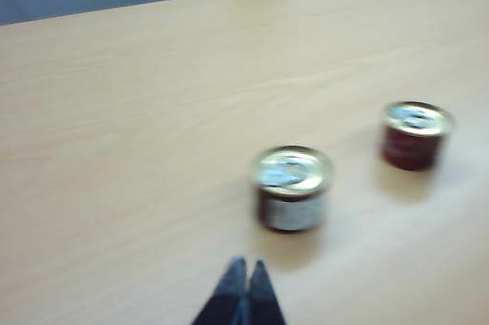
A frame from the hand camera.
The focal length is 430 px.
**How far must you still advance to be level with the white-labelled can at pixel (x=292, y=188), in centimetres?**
Around 16.2 centimetres forward.

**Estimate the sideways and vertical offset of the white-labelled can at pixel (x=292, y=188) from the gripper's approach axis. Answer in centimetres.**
It's 0.9 centimetres right and 11.2 centimetres down.

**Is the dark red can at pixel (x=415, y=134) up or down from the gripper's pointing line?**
You'd move down.

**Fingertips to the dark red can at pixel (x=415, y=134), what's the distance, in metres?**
Roughly 0.281 metres.

